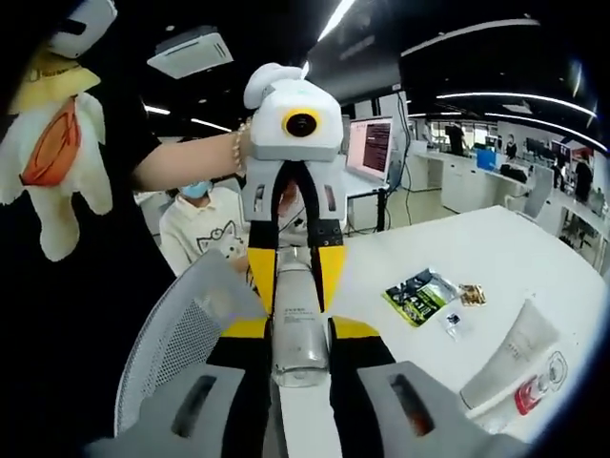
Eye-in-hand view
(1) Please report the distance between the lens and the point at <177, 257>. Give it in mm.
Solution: The point at <177, 257> sits about 676 millimeters away.
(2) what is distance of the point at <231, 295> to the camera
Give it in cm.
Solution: Roughly 31.0 centimeters.
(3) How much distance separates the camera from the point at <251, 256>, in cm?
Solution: 14.3 centimeters or so.
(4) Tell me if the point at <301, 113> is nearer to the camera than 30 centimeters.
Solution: Yes.
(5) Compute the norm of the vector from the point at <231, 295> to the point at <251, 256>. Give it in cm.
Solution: About 20.6 centimeters.
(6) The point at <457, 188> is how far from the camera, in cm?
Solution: Maybe 211.0 centimeters.
